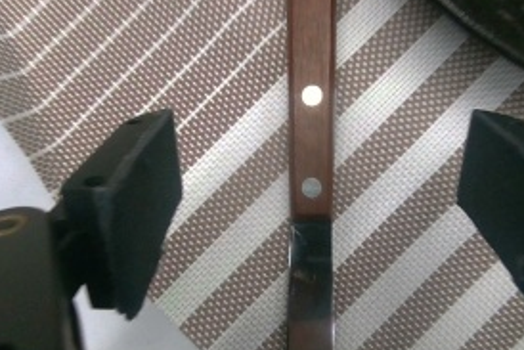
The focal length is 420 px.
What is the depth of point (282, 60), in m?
0.134
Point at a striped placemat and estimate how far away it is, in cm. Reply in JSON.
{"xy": [92, 35], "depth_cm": 13.7}
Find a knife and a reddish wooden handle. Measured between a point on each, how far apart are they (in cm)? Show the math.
Knife: pixel (312, 136), depth ~ 12.5 cm
Reddish wooden handle: pixel (316, 64), depth ~ 12.5 cm
Difference across the image ~ 2.2 cm
Depth difference = 12.5 - 12.5 = 0.0 cm
Distance = sqrt(difference across the image**2 + depth difference**2) = sqrt(2.2**2 + 0.0**2) = 2.2 cm
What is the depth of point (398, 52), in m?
0.134
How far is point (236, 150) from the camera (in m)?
0.134
